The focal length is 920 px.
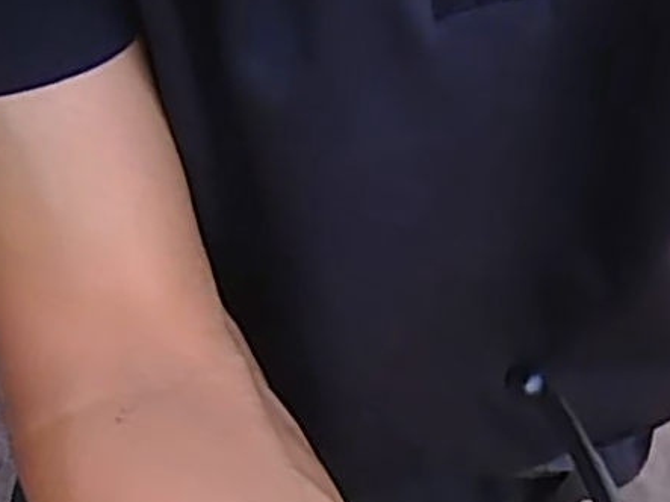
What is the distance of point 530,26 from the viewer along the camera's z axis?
0.762ft

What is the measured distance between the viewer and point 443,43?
8.97 inches

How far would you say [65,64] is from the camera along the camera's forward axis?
20.9 cm

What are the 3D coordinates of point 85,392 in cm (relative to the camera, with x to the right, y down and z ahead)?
(-6.7, 3.8, 24.0)

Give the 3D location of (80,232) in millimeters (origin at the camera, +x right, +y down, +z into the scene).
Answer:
(-65, -5, 228)

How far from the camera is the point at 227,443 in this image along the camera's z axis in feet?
0.84

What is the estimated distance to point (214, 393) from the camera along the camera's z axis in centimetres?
26.0

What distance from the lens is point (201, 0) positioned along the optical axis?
0.690ft

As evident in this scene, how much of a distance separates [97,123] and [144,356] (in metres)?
0.07

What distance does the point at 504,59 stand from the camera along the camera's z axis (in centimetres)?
23.9

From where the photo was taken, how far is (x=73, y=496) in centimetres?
23.8

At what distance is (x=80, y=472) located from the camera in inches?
9.38

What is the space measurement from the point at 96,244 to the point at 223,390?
5.9 centimetres

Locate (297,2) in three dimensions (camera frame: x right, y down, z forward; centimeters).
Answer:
(-0.9, -5.6, 21.2)
